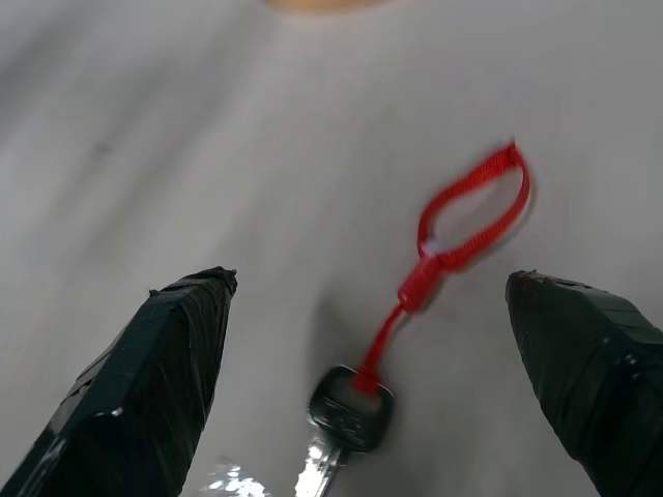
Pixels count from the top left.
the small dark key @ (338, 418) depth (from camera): 11 cm
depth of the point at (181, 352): 7 cm
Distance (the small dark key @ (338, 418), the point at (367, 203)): 7 cm
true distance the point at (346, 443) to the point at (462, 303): 5 cm
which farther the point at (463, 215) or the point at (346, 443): the point at (463, 215)
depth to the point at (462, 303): 12 cm
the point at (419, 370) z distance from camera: 11 cm
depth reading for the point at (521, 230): 13 cm
